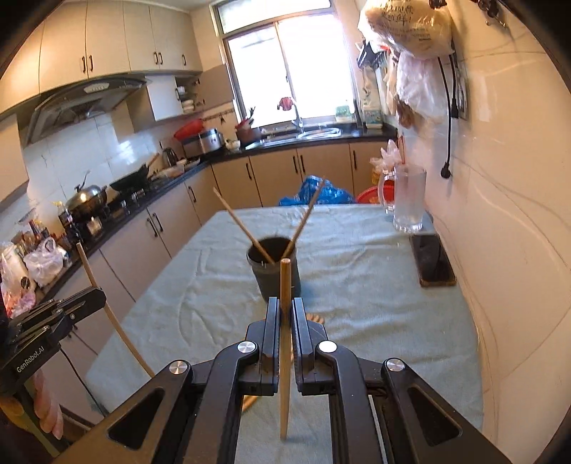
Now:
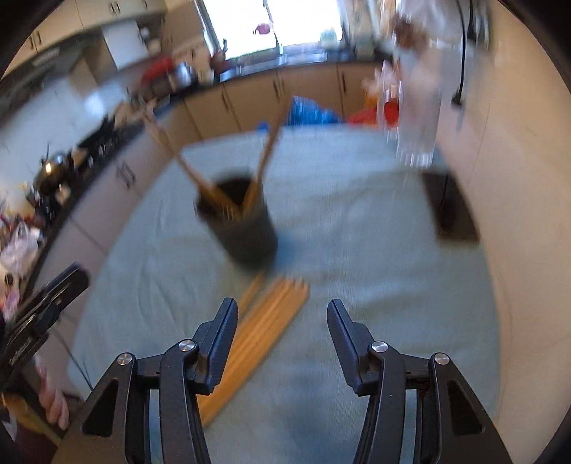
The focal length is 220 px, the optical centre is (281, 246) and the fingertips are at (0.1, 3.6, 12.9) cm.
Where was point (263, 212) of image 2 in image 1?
[294, 263]
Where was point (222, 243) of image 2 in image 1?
[258, 286]
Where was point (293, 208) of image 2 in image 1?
[312, 264]
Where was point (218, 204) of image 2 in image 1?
[261, 254]
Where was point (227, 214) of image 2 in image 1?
[267, 262]
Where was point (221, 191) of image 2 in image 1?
[260, 246]
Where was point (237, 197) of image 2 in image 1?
[272, 251]
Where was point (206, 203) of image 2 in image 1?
[252, 252]
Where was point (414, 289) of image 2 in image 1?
[402, 322]
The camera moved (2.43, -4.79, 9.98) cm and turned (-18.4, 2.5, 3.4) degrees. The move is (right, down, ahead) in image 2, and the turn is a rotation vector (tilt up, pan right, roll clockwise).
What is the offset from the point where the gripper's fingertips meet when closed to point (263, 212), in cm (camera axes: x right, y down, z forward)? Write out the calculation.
In image 1: (294, 263)
Lens distortion: small
Corrected for the turn = (294, 263) rotated by (18.4, -2.5, -3.4) degrees = (283, 191)
Shift in y = 191 − 212 = -21 px
Pixels from centre = 191 − 246 = -55 px
Depth = (focal length × move down − pixels from centre × move ahead) / shift = (220 × (-4.79) − (-55) × 9.98) / (-21) = (-1053.8 − (-548.9)) / (-21) = -504.9 / (-21) = 24.0 cm
Right of the camera = (x − centre x) × depth / focal length = (263 − 281) × 24.0 / 220 = -2.0 cm
Down from the camera = (y − centre y) × depth / focal length = (212 − 246) × 24.0 / 220 = -3.7 cm
Offset = (right, down, depth) − fingertips = (-2.0, -3.7, 24.0) − (0.1, 3.6, 12.9) = (-2.1, -7.3, 11.1) cm
Would closing now pinch that exact spot? no
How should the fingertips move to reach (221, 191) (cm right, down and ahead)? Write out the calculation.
In image 1: (260, 246)
Lens distortion: too large to triangulate
Depth by eye ≈ 25.7 cm
Right of the camera ≈ -7.4 cm
Down from the camera ≈ -6.7 cm
Offset = (right, down, depth) − fingertips = (-7.4, -6.7, 25.7) − (0.1, 3.6, 12.9) = (-7.5, -10.3, 12.8) cm
Would closing now pinch that exact spot? no
